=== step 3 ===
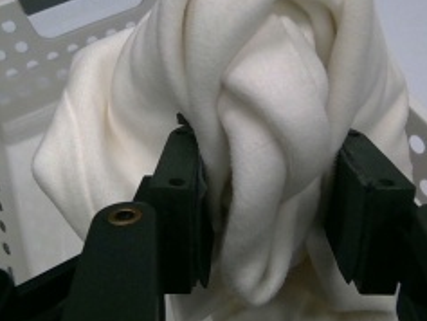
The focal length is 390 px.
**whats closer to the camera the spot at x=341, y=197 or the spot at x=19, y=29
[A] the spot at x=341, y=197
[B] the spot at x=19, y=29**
[A]

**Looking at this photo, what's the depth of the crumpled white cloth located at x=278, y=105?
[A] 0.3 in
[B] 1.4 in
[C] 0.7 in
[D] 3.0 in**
[D]

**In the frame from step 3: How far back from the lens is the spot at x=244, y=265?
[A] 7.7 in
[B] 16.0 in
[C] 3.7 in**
[C]

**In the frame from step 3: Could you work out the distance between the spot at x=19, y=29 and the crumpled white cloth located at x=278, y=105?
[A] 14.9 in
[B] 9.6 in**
[B]

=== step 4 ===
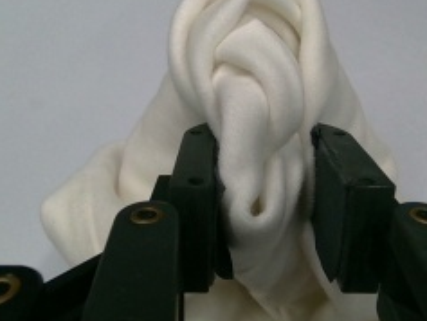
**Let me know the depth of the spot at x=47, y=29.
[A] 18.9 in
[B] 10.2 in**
[B]

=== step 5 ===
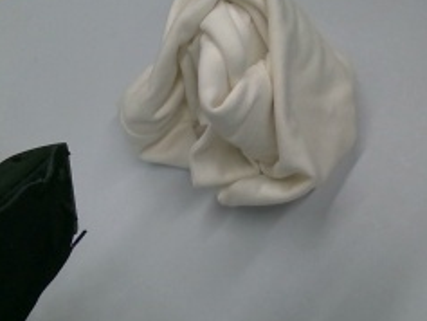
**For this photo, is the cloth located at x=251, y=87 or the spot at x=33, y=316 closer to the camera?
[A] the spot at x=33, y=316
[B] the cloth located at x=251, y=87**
[B]

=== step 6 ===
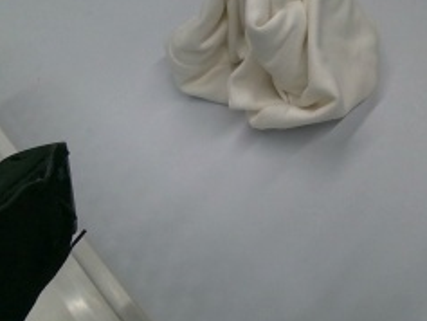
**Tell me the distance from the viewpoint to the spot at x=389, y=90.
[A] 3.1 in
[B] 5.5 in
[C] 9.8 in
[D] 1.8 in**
[C]

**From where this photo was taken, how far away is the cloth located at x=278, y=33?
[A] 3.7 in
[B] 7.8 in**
[B]

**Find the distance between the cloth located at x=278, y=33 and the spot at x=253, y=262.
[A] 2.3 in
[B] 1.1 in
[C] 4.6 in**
[C]

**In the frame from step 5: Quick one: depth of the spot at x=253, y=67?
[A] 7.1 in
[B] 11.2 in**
[A]

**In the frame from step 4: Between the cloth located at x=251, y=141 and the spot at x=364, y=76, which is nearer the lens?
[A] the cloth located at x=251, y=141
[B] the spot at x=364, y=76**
[A]

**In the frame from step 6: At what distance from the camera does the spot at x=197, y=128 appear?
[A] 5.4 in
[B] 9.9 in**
[B]

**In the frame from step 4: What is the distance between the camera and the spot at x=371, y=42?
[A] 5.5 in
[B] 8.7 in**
[B]

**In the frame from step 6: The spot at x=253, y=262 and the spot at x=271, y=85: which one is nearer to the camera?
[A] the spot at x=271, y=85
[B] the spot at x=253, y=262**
[B]

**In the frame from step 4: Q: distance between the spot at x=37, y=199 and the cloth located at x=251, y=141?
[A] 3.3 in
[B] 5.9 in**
[B]

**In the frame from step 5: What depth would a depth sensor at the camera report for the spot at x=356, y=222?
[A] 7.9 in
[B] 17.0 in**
[A]

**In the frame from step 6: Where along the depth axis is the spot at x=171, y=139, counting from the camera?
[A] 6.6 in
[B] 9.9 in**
[B]

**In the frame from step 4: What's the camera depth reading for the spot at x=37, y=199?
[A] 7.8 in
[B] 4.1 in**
[A]

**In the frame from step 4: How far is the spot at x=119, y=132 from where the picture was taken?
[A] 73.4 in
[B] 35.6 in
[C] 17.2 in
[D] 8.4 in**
[D]

